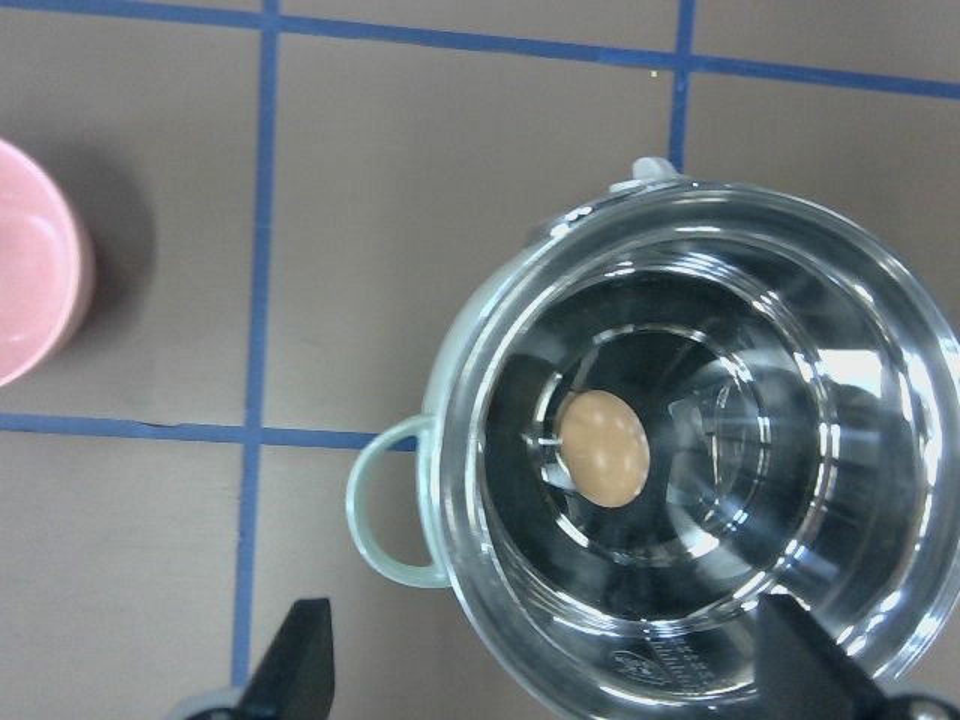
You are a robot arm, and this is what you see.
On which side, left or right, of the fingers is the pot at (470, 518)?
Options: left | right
left
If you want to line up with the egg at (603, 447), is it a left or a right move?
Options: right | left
right
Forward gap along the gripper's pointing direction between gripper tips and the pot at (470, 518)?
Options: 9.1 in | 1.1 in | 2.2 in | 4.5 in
4.5 in
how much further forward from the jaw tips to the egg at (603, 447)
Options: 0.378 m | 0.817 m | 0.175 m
0.175 m
